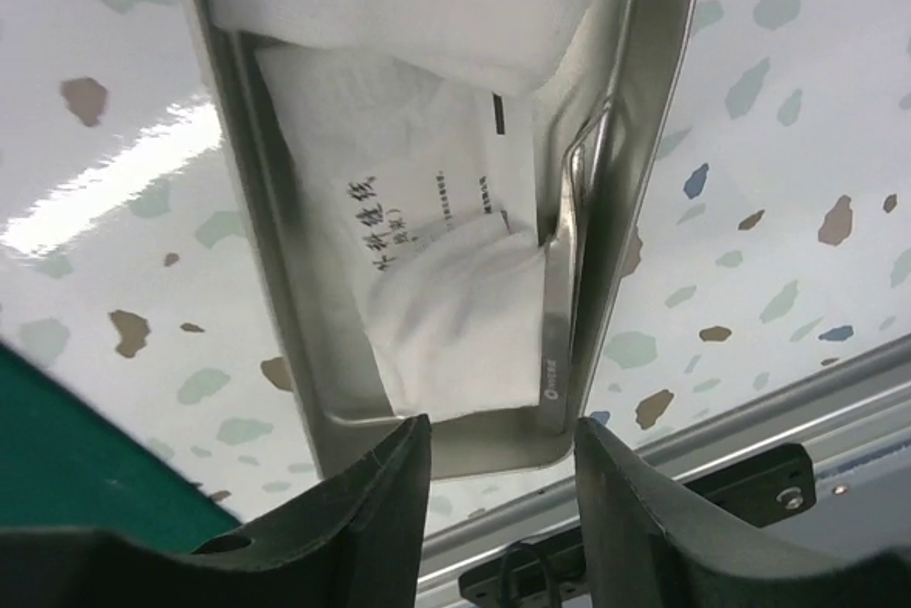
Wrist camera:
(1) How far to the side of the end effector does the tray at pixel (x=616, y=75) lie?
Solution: 2.8 centimetres right
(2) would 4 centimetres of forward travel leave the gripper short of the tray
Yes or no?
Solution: yes
